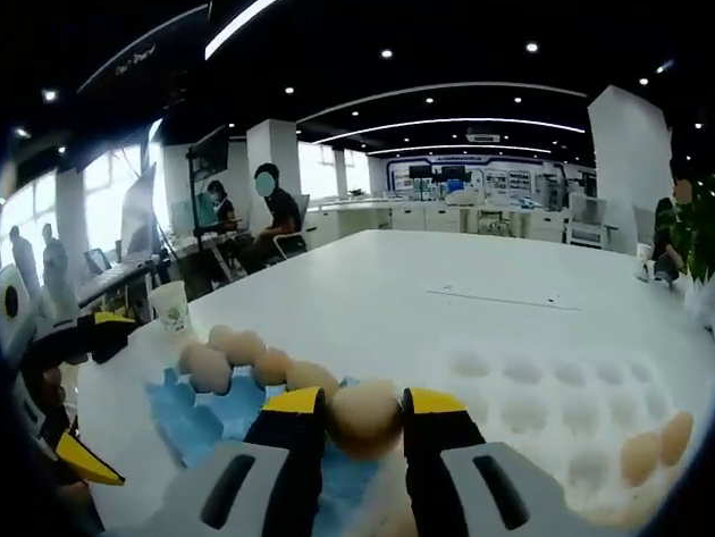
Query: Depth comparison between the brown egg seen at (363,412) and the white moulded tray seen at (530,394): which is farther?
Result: The white moulded tray lies farther out.
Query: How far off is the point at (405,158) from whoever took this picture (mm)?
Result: It's about 6038 mm away.
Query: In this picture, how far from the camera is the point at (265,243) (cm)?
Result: I'd say 188.2 cm.
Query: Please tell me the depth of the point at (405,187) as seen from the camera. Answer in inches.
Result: Roughly 246.1 in from the viewpoint.
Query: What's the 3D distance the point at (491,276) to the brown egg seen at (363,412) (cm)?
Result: Approximately 44.9 cm.
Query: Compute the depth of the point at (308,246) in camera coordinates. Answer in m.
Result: Looks like 2.161 m.
